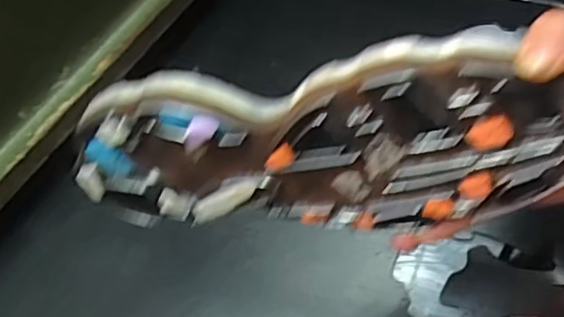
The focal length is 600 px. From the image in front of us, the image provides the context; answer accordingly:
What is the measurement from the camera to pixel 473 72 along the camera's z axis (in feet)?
0.789

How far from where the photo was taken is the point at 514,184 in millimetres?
279

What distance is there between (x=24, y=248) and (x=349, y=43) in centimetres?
31.6

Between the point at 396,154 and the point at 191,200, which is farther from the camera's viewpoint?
the point at 191,200

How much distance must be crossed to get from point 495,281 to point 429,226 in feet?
0.426

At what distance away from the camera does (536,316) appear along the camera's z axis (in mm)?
394

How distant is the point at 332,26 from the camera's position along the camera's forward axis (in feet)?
1.808

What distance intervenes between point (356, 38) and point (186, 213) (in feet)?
0.922

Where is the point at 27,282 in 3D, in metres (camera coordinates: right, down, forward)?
(-0.183, 0.088, 0.448)

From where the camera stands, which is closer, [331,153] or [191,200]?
[331,153]

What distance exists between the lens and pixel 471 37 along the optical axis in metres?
0.250

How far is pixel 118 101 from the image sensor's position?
0.972 feet

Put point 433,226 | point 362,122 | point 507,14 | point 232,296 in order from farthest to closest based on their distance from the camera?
1. point 507,14
2. point 232,296
3. point 433,226
4. point 362,122

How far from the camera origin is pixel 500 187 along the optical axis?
0.925 ft

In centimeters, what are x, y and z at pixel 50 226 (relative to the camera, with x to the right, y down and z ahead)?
(-17.3, 5.0, 46.3)

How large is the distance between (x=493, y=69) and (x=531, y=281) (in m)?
0.218

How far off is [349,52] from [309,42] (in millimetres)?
38

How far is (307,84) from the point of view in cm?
27.9

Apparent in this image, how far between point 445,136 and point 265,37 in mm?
319

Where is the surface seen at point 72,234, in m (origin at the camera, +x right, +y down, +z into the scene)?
(-0.155, 0.055, 0.458)

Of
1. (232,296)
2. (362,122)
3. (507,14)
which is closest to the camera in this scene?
(362,122)

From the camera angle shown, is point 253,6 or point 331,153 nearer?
point 331,153

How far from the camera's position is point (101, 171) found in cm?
31.9
